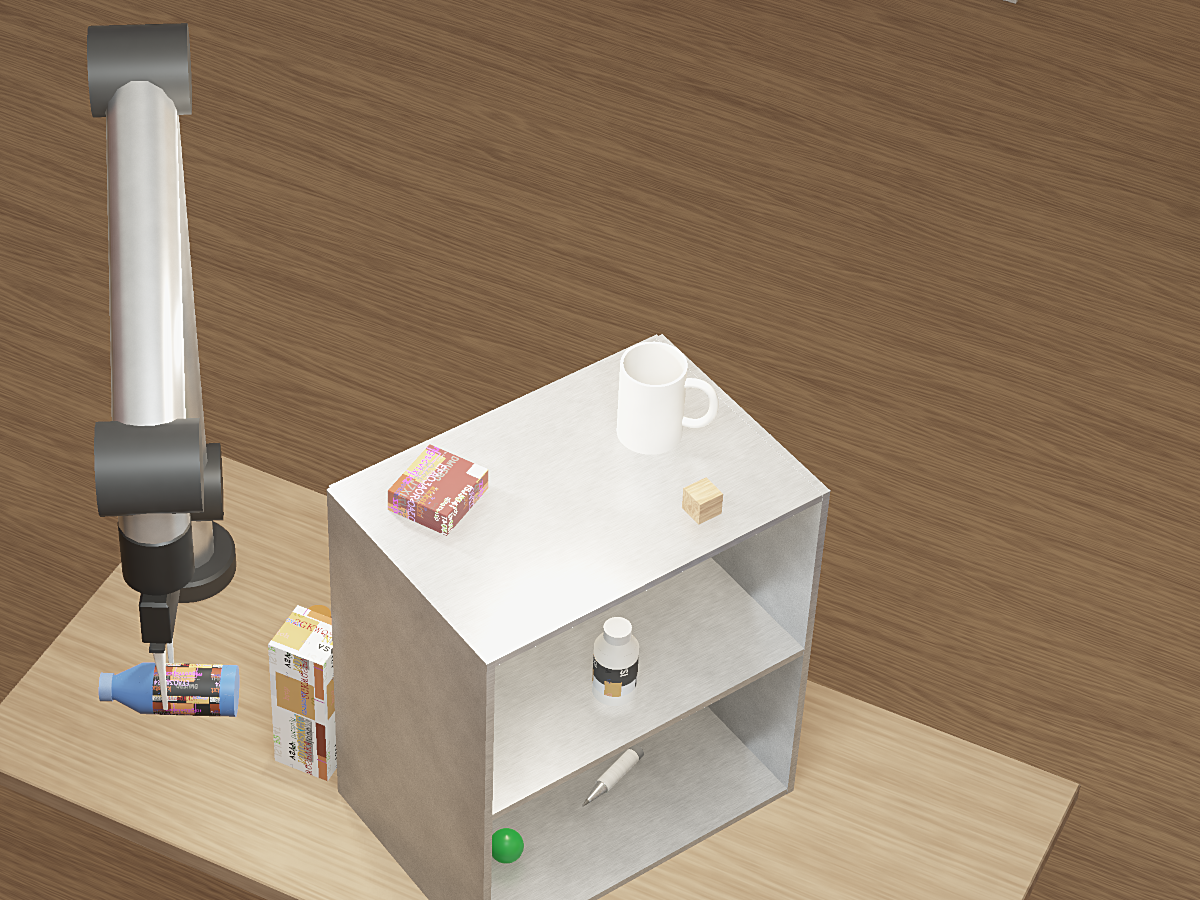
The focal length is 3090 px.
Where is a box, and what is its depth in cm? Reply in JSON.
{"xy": [304, 693], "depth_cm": 347.6}
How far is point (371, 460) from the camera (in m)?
4.916
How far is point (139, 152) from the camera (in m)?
3.101
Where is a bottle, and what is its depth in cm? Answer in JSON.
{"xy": [615, 663], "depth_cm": 328.6}
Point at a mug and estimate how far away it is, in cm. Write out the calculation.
Pixel: (656, 398)
Edge pixels: (668, 345), (668, 450)
Span in the image = 450 - 345 = 105 px
Actual span: about 11.1 cm
Depth = focal length * actual span / span in the image = 3090 * 11.1 / 105 = 326.7 cm
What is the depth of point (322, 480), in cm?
488.0
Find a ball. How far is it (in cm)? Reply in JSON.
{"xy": [507, 845], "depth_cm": 345.1}
